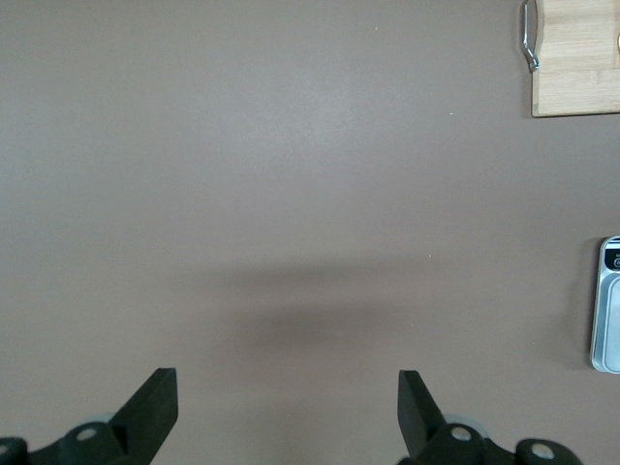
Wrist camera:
Tell me how far into the scene the spot at pixel column 101, row 287 sits, measured from the camera. No need to be exact. approximately 55 centimeters
Tell me how far into the scene the spot at pixel column 508, row 69 sits, measured from the camera. No need to be exact. approximately 51 centimeters
Tell me how far into the scene the spot at pixel column 139, row 24 sits, measured from the camera. No need to be exact. approximately 50 centimeters
